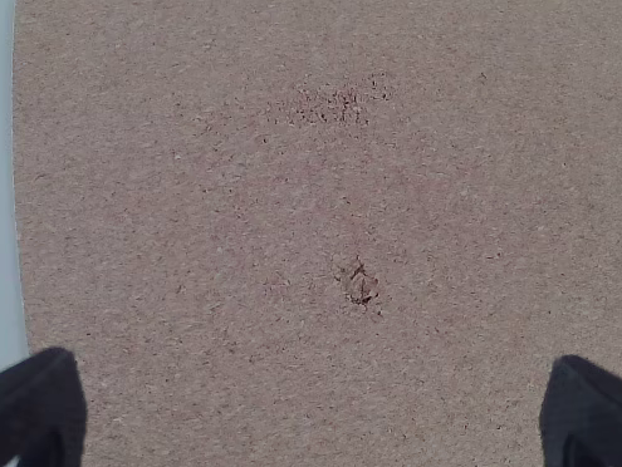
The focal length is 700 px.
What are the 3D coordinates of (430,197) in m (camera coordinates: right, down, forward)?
(0.044, -0.013, 0.255)

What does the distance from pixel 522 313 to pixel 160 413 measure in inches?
5.28

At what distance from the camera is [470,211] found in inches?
10.03

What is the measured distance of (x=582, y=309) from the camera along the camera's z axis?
247 mm

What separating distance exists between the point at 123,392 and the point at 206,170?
0.282ft

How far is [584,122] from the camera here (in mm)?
273

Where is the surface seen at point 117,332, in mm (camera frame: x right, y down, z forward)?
(-67, 34, 230)

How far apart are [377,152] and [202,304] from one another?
8.6cm

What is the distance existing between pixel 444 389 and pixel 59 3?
0.224 m

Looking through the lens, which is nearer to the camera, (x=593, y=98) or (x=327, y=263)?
(x=327, y=263)

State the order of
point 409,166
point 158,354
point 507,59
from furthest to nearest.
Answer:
point 507,59
point 409,166
point 158,354

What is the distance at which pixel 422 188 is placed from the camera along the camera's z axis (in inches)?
10.07

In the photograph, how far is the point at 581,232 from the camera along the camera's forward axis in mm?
257

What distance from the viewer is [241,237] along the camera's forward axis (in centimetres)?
24.4

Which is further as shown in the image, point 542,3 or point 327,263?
point 542,3

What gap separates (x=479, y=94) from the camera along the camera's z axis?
27.1cm

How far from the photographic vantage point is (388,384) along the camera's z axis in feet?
0.763

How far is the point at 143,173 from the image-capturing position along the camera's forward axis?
249 millimetres

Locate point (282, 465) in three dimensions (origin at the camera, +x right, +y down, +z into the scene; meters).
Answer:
(-0.010, 0.077, 0.221)

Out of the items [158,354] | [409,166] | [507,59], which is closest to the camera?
[158,354]

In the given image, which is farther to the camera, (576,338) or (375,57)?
(375,57)

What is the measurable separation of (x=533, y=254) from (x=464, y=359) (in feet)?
0.163

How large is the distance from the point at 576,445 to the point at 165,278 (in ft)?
0.576
